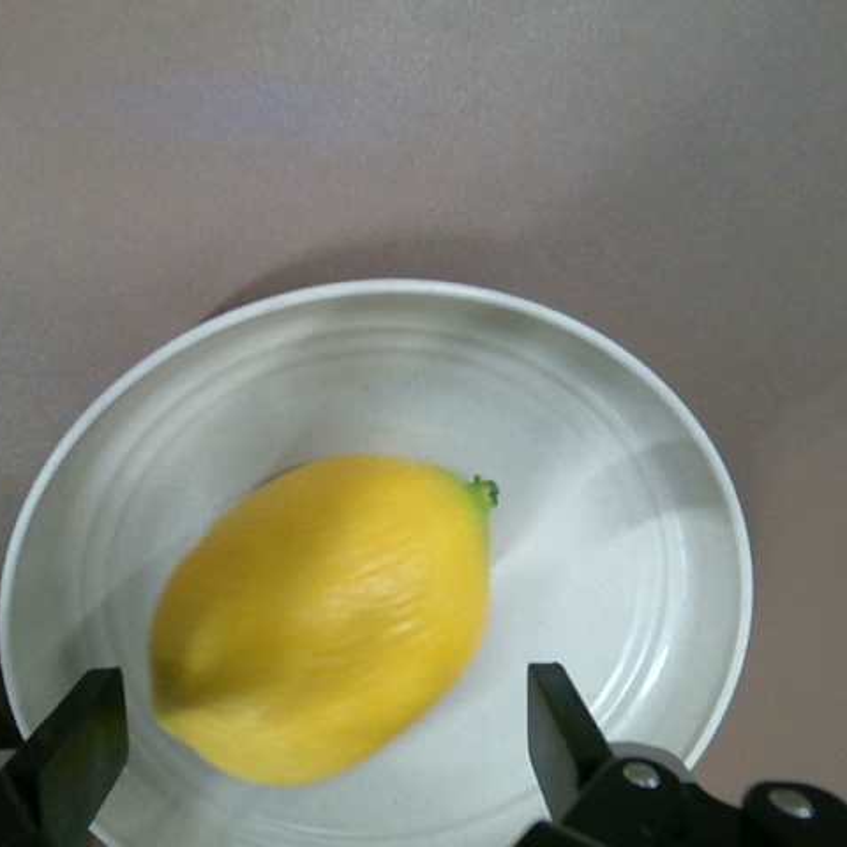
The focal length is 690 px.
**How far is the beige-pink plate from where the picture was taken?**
187 mm

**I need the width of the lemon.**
80 mm

